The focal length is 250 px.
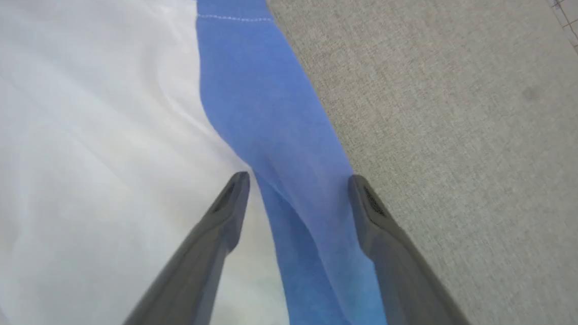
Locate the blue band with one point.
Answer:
[268, 102]

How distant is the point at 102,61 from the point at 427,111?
6.06 inches

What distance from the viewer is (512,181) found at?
0.129m

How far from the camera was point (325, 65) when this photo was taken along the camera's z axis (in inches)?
4.78

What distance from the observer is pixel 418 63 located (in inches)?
5.01

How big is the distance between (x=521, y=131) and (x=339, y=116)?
10.3 centimetres

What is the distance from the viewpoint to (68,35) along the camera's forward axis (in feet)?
0.369

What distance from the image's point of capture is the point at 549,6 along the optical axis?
14.7 cm

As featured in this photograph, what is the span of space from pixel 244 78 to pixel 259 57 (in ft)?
0.041

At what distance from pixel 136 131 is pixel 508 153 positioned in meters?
0.184

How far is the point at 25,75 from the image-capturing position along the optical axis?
11.1 cm

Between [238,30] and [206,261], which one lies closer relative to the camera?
[206,261]

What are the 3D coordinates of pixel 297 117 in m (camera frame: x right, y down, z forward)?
(0.004, -0.020, 0.110)

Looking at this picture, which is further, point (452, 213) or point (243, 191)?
point (452, 213)

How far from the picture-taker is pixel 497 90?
0.434ft

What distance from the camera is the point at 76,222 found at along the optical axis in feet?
0.349

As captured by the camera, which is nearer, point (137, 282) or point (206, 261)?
point (206, 261)

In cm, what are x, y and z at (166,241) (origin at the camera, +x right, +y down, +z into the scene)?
(-5.2, 3.4, 10.6)
